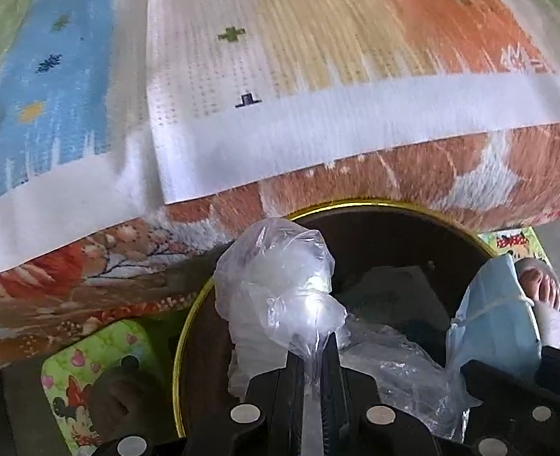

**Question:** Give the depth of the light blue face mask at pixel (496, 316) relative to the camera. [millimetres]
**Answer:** 138

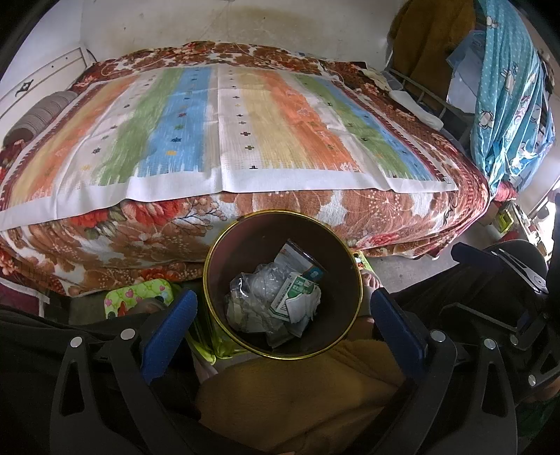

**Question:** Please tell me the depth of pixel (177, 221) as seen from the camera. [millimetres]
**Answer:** 320

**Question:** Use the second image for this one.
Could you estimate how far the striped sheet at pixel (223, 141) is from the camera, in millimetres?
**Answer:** 372

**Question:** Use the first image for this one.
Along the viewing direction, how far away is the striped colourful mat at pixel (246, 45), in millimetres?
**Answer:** 198

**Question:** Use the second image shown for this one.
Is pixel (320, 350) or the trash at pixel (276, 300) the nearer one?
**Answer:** pixel (320, 350)

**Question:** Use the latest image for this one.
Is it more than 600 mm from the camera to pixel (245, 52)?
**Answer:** Yep

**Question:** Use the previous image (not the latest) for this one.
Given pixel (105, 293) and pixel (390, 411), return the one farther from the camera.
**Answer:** pixel (105, 293)

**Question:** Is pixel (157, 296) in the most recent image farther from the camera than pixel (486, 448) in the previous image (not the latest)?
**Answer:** Yep

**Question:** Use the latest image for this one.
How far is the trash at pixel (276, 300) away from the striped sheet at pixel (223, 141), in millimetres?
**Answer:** 331

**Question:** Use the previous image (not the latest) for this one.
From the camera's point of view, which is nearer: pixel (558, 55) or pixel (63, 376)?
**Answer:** pixel (558, 55)

